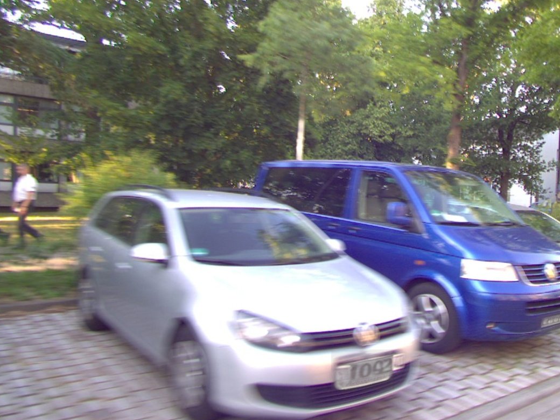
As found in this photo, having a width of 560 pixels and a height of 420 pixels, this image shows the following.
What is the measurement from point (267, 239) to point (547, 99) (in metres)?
19.8

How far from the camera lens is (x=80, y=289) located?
6.12 metres

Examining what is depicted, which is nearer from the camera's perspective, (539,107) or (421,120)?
(539,107)

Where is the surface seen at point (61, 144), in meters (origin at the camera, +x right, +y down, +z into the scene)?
(-12.43, -3.63, 32.52)

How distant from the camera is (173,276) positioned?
13.1 feet

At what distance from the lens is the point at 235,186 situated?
600 centimetres

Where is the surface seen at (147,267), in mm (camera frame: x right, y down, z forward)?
(-1026, 439, 4358)

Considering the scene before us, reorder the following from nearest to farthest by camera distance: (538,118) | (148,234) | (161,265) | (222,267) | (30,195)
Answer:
(222,267), (161,265), (148,234), (30,195), (538,118)

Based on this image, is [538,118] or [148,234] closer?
[148,234]

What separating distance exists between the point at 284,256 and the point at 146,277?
3.57ft

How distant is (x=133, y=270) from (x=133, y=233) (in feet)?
1.55

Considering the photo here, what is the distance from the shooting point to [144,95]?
18730mm

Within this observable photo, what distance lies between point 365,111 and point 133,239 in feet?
108

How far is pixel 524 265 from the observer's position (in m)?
4.80

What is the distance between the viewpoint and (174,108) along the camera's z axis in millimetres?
15111

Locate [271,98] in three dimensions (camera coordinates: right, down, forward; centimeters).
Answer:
(-22, -340, 1709)

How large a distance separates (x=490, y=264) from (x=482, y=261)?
14cm

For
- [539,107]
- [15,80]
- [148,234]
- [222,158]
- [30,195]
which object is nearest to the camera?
[148,234]

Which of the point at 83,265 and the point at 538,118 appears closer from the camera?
the point at 83,265

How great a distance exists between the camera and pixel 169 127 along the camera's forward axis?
614 inches

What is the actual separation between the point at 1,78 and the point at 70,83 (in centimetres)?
2126

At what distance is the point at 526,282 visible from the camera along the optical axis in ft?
15.4

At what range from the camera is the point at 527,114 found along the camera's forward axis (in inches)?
913
